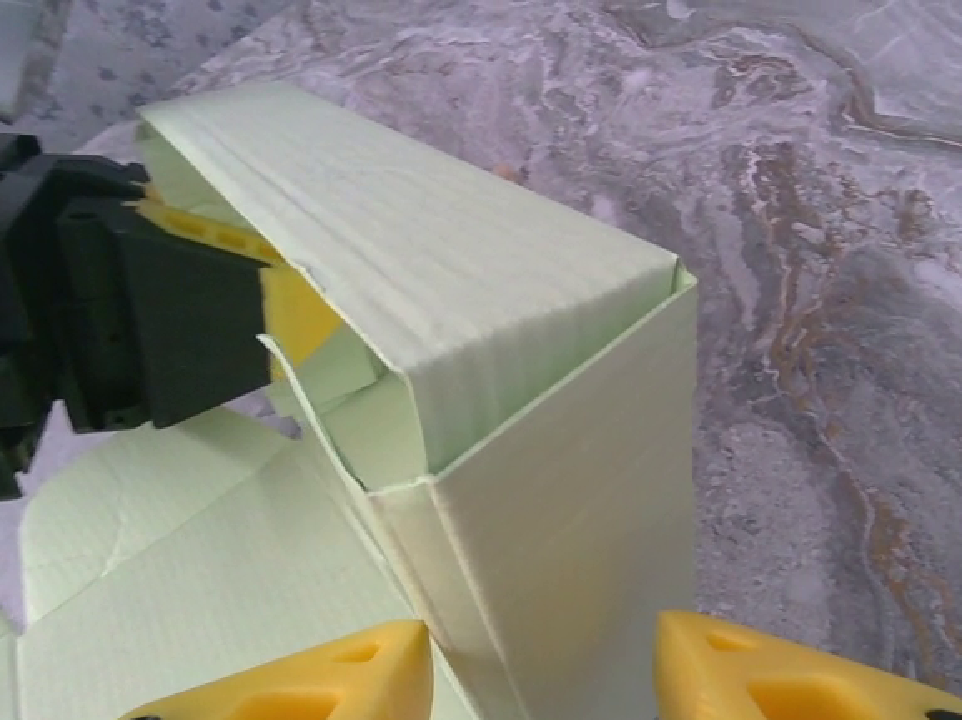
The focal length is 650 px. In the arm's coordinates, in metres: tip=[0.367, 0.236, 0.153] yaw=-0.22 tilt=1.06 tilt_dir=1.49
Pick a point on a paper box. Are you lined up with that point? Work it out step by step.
Paper box: at (486, 481)
Where the gripper would land if lowered vertically: (542, 645)
Gap right in the image ≈ 0.002 m
Gap up in the image ≈ 0.009 m
Image right, in the arm's axes = (cos(yaw), sin(yaw)) = (cos(-0.22), sin(-0.22)) = (0.976, -0.218)
Image up, in the arm's axes = (-sin(yaw), cos(yaw)) = (0.218, 0.976)
Move = gap right × image right + gap up × image up = 0.002 × (0.976, -0.218) + 0.009 × (0.218, 0.976) = (0.004, 0.008) m
Target = tip + move = (0.367, 0.236) + (0.004, 0.008) = (0.371, 0.244) m
Length of the move = √(0.004² + 0.008²) = 0.009 m
Lined up (within 0.02 m)? 0.009 < 0.02, so yes
